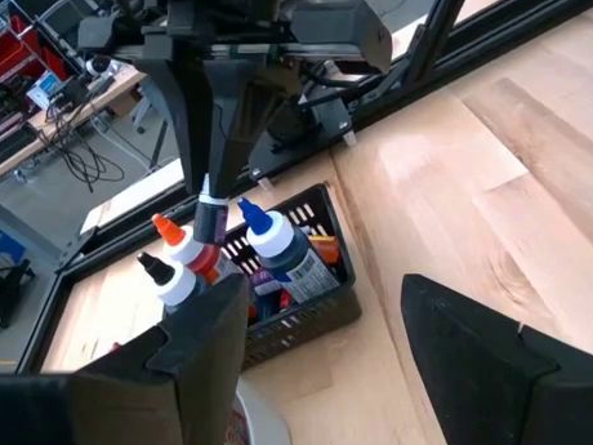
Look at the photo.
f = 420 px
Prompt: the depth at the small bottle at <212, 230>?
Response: About 24.5cm

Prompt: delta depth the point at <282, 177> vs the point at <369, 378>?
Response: About 20.4cm

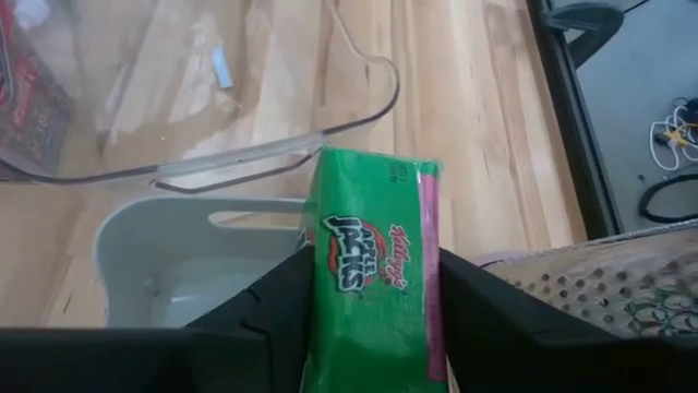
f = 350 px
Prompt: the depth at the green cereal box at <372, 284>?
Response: About 8.6cm

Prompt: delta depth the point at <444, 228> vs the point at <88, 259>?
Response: About 7.0cm

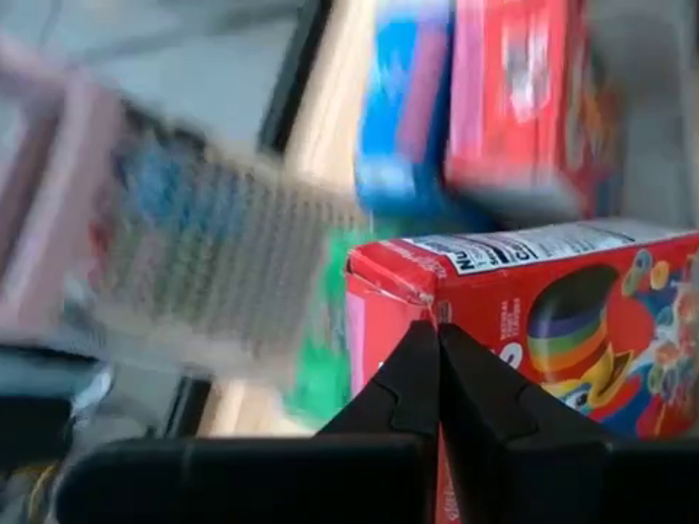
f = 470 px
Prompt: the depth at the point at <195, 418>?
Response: About 38.6cm

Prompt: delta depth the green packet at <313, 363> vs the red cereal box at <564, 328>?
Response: About 15.3cm

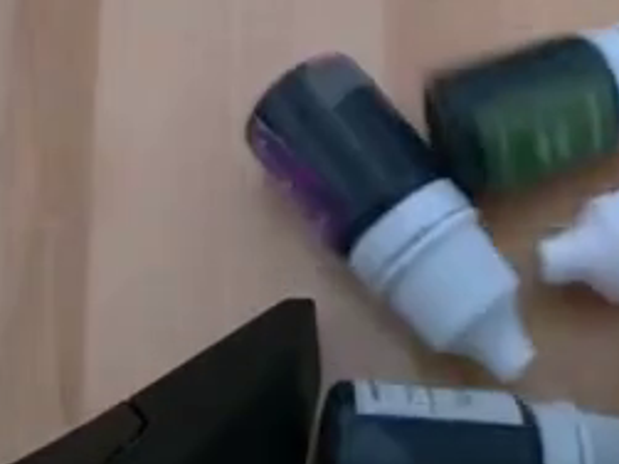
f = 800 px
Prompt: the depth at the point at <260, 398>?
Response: About 8.4cm

